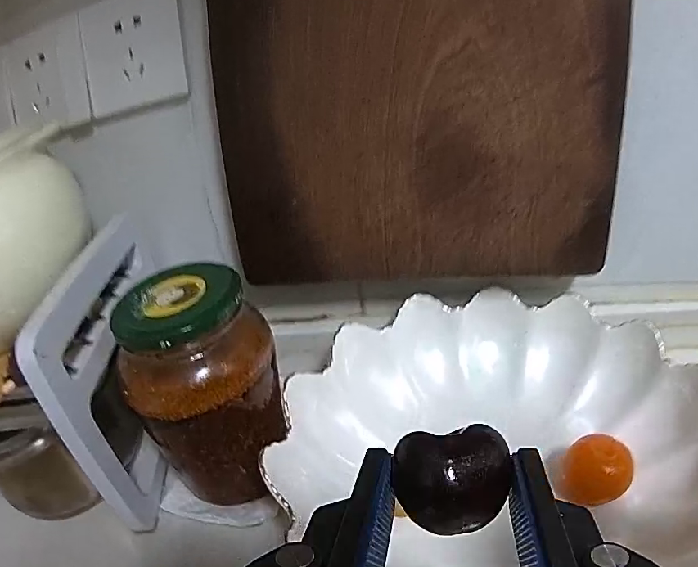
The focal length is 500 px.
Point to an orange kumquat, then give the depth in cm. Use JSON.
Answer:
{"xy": [598, 468], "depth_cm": 25.5}

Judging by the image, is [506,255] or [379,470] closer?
[379,470]

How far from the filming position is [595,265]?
0.335m

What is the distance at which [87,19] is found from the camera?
30.4 cm

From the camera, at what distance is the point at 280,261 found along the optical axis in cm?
36.3

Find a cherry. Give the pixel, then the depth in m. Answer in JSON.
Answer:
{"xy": [453, 479], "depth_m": 0.104}

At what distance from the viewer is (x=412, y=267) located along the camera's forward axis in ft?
1.165

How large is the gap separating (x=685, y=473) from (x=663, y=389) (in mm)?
67

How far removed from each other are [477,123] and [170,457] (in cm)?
28.5

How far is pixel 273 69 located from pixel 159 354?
0.183m

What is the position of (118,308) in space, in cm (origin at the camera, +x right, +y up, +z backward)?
(-13.9, -1.1, -27.9)

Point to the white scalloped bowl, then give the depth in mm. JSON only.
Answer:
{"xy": [662, 384], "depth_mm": 294}

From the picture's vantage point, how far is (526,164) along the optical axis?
31.0 centimetres

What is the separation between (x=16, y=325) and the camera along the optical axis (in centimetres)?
27.4

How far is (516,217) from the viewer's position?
0.327m

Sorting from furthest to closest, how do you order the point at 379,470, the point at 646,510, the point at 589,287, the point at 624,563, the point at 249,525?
the point at 589,287 → the point at 249,525 → the point at 646,510 → the point at 379,470 → the point at 624,563

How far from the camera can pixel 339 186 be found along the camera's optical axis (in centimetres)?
33.2

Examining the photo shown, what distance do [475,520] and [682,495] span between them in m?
0.227

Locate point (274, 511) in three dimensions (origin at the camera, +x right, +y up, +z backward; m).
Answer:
(-0.054, -0.148, -0.307)

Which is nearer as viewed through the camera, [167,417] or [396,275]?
[167,417]
